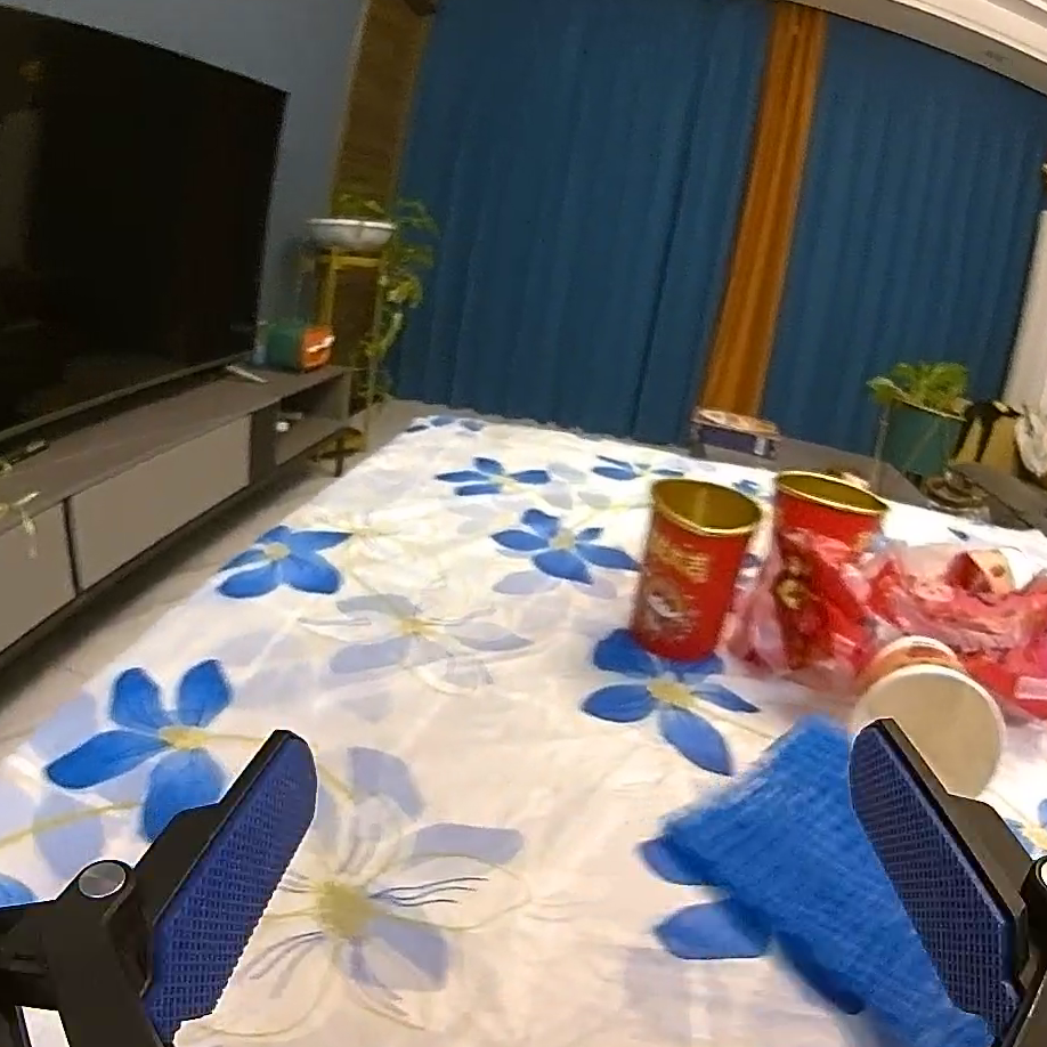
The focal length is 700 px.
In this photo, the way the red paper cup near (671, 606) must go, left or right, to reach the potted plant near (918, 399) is right.
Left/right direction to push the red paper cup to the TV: left.
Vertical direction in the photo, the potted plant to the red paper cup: down.
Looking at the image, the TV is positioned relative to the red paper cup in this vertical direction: up.
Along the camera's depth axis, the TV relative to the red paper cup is farther.
